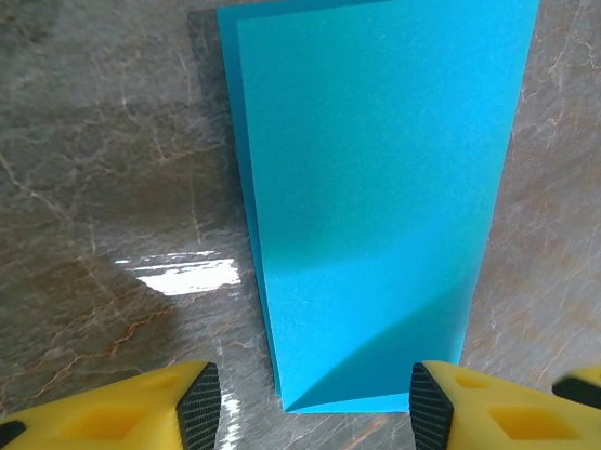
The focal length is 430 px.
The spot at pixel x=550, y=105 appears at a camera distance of 15.2 cm.
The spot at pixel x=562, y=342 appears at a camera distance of 31.3 cm.
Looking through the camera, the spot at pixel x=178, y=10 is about 6.8 cm away.
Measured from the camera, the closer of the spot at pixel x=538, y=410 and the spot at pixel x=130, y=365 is the spot at pixel x=538, y=410.
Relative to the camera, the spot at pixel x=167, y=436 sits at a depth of 6.5 cm.
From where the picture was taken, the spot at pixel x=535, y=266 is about 21.1 cm away.
